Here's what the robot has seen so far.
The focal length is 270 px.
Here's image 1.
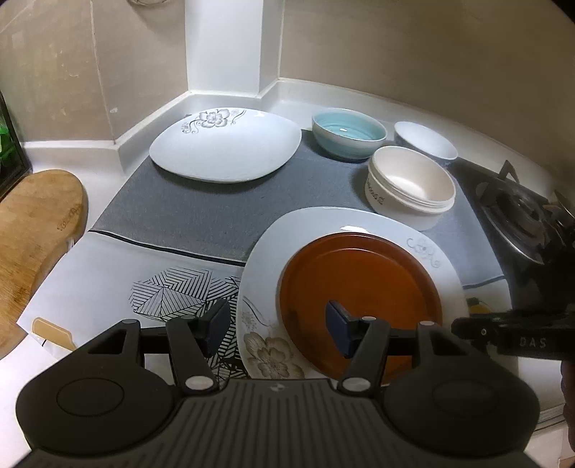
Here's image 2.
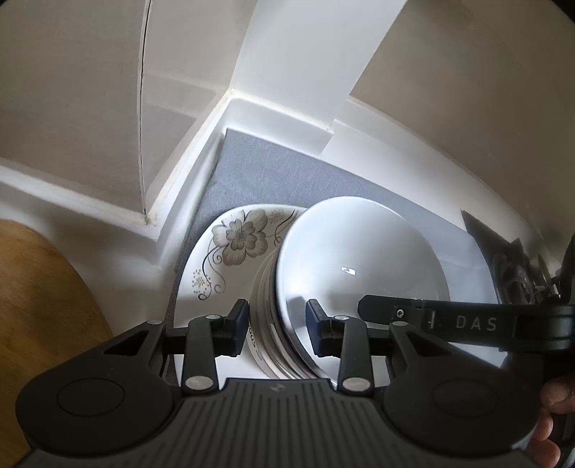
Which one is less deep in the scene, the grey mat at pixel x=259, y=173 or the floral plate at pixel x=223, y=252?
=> The floral plate
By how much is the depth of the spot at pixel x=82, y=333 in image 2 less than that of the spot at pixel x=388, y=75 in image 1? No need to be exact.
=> 31cm
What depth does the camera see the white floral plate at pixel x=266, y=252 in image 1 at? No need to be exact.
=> 24cm
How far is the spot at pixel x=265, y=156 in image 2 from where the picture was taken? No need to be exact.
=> 32cm
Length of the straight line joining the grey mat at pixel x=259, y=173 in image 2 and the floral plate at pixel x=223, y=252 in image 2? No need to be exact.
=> 13cm
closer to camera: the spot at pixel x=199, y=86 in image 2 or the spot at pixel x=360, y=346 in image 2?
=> The spot at pixel x=360, y=346 in image 2
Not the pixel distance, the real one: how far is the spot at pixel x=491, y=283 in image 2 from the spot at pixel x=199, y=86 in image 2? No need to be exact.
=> 52cm
